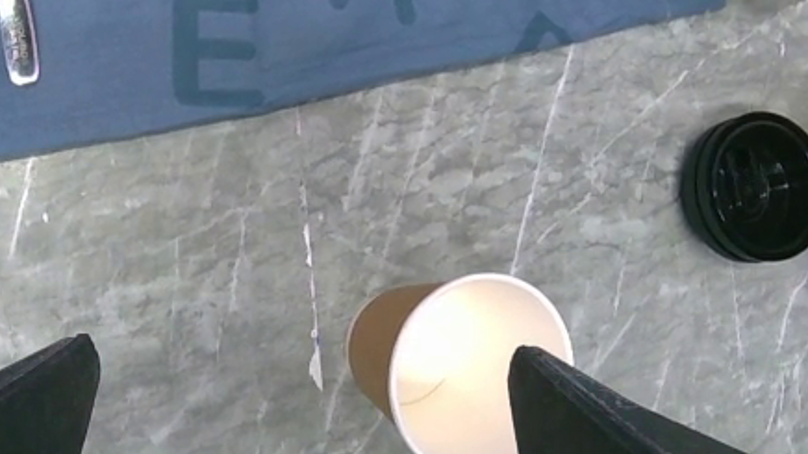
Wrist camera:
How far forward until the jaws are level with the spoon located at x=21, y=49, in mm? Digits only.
199
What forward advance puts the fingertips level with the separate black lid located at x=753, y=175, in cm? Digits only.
25.2
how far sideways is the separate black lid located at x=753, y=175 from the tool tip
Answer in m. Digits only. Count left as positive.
-0.265
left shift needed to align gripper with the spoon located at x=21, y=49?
Yes
